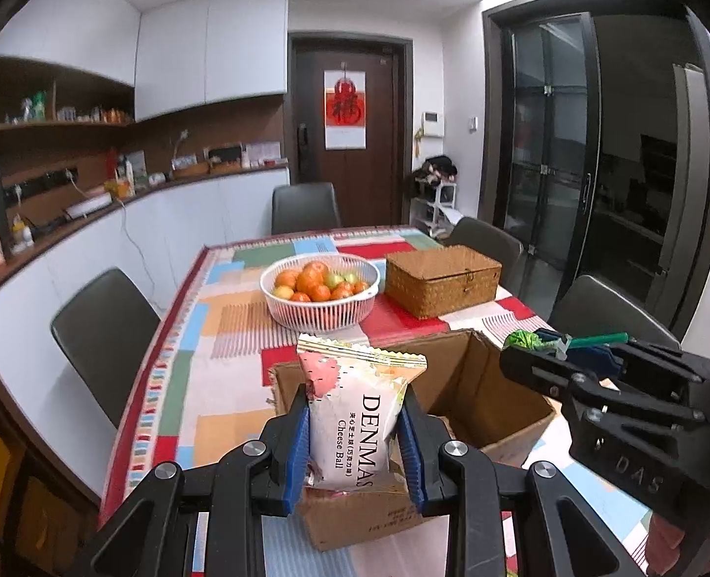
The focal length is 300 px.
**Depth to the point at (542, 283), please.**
The point at (542, 283) sits about 1.60m away.

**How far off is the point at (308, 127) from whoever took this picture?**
The depth is 2.13m.

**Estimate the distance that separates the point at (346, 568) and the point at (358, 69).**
Just about 2.74m.

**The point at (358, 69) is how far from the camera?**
Close to 1.99m.

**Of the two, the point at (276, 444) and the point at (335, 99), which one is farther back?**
The point at (335, 99) is more distant.

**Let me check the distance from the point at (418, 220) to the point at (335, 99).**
Looks like 1.22m.

